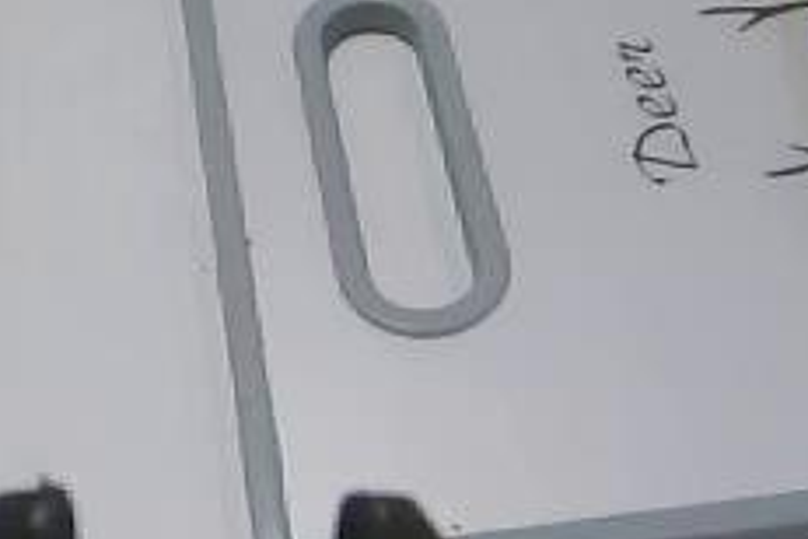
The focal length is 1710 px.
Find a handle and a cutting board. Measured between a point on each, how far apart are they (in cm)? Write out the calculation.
Handle: pixel (351, 12), depth ≈ 44.9 cm
Cutting board: pixel (701, 341), depth ≈ 37.8 cm
Gap in the image plane ≈ 10.5 cm
Depth gap = 44.9 - 37.8 = 7.1 cm
Total distance = sqrt(gap in the image plane^2 + depth gap^2) = sqrt(10.5^2 + 7.1^2) = 12.7 cm
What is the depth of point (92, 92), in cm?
44.3
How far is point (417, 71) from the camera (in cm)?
43.8
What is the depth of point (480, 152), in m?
0.416
